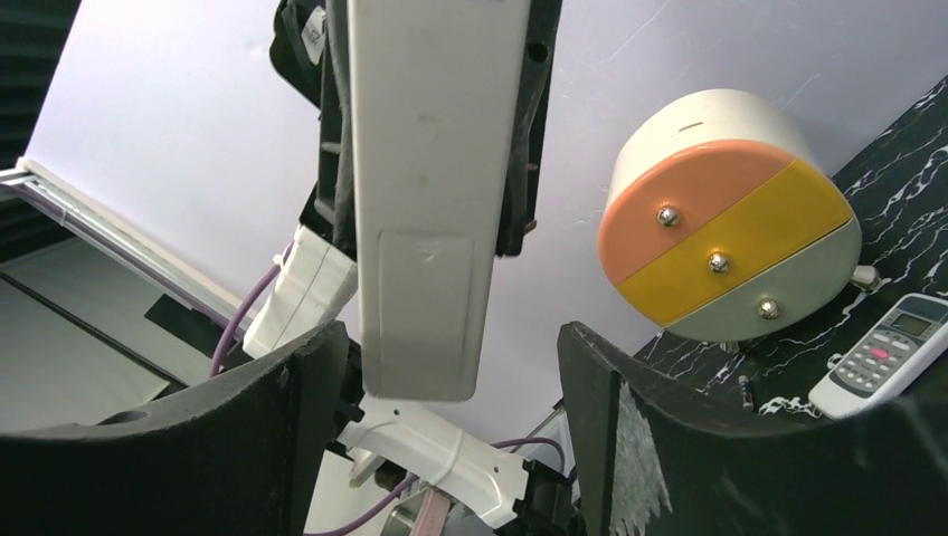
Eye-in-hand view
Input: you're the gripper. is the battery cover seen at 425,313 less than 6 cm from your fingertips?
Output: Yes.
